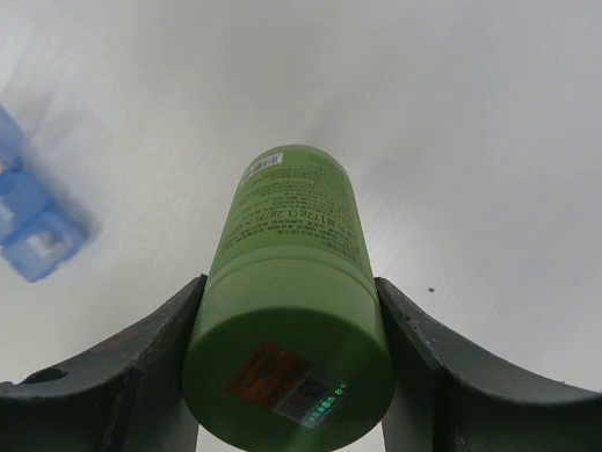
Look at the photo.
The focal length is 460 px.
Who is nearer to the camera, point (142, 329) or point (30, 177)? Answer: Comparing point (142, 329) with point (30, 177), the nearer to the camera is point (142, 329).
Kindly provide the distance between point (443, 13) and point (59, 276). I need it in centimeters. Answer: A string stretched from point (443, 13) to point (59, 276) would measure 28.4cm.
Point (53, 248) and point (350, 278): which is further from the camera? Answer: Comparing how far point (53, 248) and point (350, 278) are from the camera, the farther is point (53, 248).
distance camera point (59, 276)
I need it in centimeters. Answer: The range from the camera to point (59, 276) is 28.9cm.
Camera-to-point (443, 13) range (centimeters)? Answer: From the lens, point (443, 13) is about 25.8cm away.
